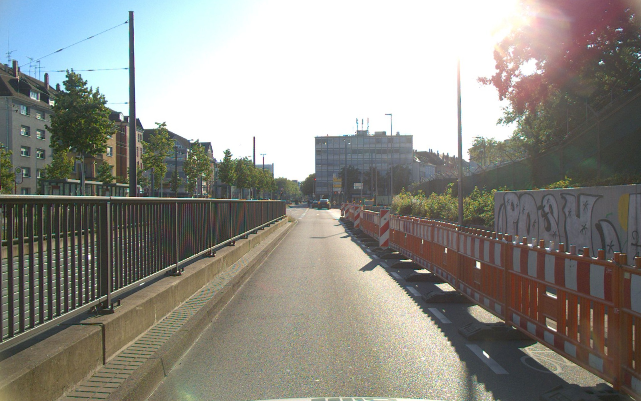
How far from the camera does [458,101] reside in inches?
727

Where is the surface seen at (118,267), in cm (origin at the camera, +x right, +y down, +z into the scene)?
(-202, 65, 525)

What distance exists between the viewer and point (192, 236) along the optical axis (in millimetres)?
8397

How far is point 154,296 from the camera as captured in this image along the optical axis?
568 centimetres

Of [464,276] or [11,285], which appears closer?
[11,285]

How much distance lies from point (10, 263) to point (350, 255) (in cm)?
1235

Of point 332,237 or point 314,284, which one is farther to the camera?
point 332,237

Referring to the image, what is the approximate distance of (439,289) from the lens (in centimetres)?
848

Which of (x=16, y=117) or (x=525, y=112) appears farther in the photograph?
(x=16, y=117)

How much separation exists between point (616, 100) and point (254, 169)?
58821 millimetres

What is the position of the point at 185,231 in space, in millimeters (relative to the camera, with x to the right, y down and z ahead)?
(-2056, 483, 7899)

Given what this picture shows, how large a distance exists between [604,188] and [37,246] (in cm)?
885

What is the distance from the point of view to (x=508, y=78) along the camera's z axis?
34.1 metres

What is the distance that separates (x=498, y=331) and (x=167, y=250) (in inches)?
163

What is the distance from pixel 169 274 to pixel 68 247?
312 cm

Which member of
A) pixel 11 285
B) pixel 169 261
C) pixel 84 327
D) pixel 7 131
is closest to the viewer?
pixel 11 285

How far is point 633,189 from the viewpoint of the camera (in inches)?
335

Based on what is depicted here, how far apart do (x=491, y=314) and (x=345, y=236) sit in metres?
16.3

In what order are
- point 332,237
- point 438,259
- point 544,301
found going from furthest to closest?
point 332,237
point 438,259
point 544,301

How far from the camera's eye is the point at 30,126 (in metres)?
76.7

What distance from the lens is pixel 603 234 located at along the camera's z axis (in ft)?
31.0

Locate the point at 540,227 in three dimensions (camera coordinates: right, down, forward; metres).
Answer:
(4.76, 0.64, 11.96)

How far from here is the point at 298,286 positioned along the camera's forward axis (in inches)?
380
